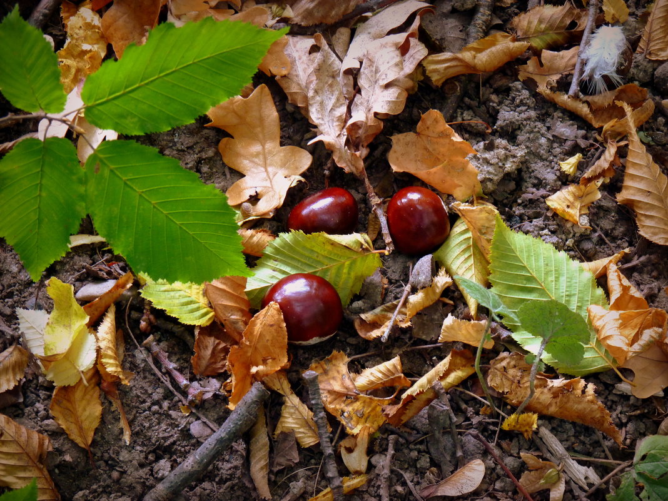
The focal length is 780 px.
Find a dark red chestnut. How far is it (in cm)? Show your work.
Position in the image: (306, 306)
Edge pixels: (279, 280), (333, 333)
Apparent size = √((333 − 279)² + (333 − 280)²) = 76 px
Actual size ≈ 3.0 cm
Depth = focal length × actual size / apparent size = 780 × 3.0 / 76 = 30.8 cm
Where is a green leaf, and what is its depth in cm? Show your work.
Position in the image: (176, 75)
Edge pixels: (86, 114), (284, 31)
Apparent size = √((284 − 86)² + (114 − 31)²) = 215 px
Actual size ≈ 6.8 cm
Depth = focal length × actual size / apparent size = 780 × 6.8 / 215 = 24.7 cm
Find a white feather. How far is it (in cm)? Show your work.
Position in the image: (604, 57)
Edge pixels: (596, 92), (611, 26)
Apparent size = √((611 − 596)² + (92 − 26)²) = 68 px
Actual size ≈ 3.1 cm
Depth = focal length × actual size / apparent size = 780 × 3.1 / 68 = 35.6 cm
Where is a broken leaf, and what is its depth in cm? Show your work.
Position in the image: (258, 154)
Edge pixels: (242, 97), (273, 214)
Apparent size = √((273 − 242)² + (214 − 97)²) = 121 px
Actual size ≈ 5.4 cm
Depth = focal length × actual size / apparent size = 780 × 5.4 / 121 = 34.8 cm
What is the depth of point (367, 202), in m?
0.352
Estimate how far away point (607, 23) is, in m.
0.370
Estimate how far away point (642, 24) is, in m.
0.369
